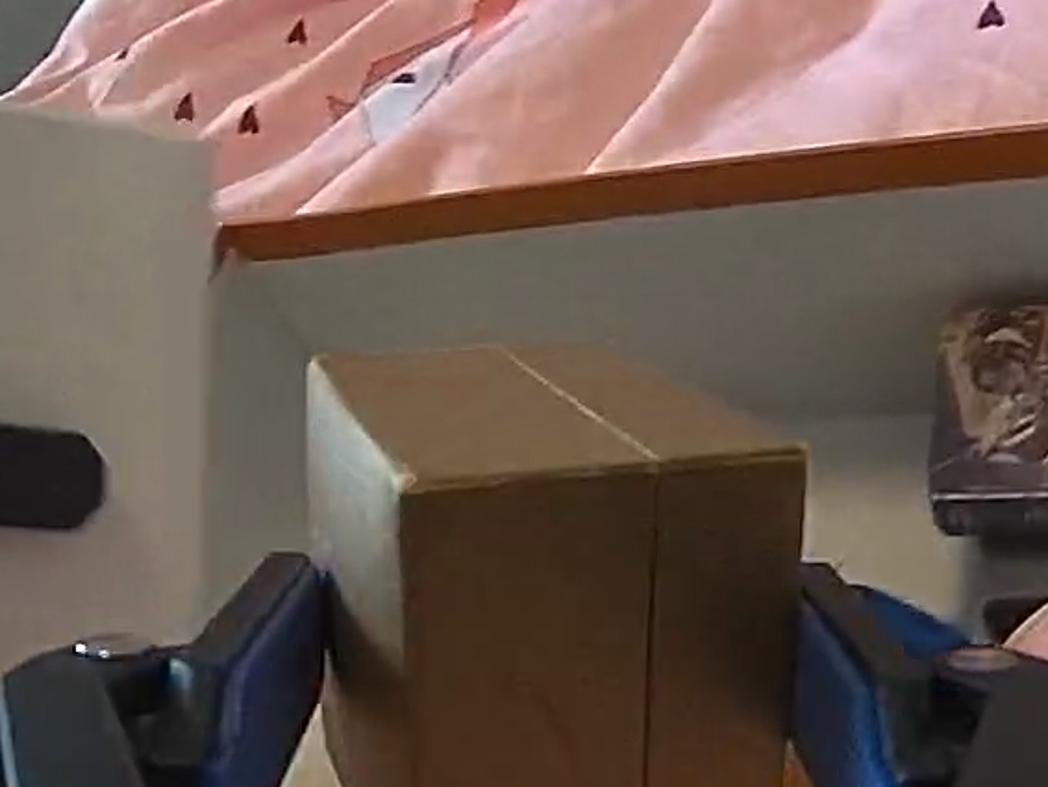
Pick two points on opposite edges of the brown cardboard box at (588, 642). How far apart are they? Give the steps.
Actual size ≈ 4.1 cm
Edges: (339, 642), (789, 642)
Size in the image = 789 - 339 = 450 px
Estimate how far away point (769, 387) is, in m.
0.414
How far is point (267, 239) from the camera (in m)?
0.405
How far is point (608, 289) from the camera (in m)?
0.391
